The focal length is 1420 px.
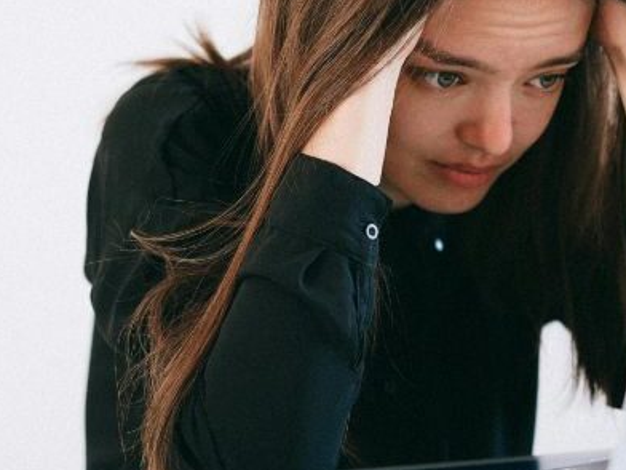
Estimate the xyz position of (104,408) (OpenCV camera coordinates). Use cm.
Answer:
(-22, 18, 147)

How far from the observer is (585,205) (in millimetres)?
1531

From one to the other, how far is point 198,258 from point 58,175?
4.43 feet

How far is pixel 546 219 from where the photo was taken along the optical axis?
156 centimetres

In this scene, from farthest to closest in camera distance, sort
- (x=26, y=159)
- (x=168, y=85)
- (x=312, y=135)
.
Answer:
1. (x=26, y=159)
2. (x=168, y=85)
3. (x=312, y=135)

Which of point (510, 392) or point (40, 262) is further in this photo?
point (40, 262)

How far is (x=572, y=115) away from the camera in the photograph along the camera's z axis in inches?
59.6

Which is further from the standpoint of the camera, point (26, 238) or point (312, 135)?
point (26, 238)

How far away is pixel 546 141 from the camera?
1.53m

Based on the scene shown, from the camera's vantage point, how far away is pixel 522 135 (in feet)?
4.49

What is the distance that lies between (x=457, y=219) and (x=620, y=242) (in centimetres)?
18

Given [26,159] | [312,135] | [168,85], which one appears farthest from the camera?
[26,159]

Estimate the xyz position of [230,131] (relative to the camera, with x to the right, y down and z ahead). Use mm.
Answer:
(-82, -103, 1416)

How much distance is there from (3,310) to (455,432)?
1.11 m

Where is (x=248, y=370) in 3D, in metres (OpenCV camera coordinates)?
(-0.05, 0.10, 1.09)

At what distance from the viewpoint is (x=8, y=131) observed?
2.46 meters

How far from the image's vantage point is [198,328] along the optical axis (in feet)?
3.73

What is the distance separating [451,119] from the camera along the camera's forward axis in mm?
1300

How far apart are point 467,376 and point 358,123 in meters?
0.55

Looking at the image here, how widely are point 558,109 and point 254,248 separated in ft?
1.72

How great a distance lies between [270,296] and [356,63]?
217 mm

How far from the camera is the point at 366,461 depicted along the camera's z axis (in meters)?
1.54
